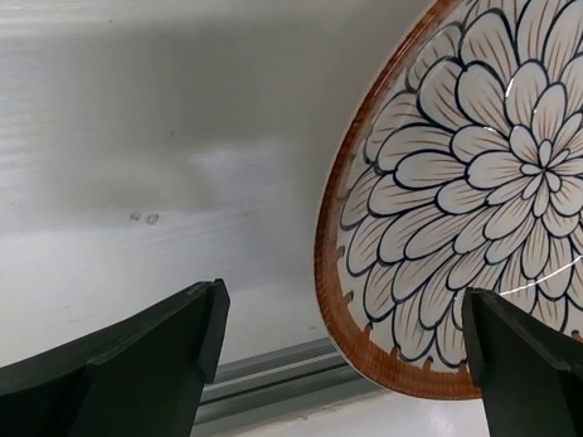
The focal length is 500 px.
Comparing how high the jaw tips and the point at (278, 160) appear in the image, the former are lower.
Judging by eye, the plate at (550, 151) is 19 centimetres from the camera.
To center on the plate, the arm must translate right.
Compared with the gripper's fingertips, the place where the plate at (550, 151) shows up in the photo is higher.
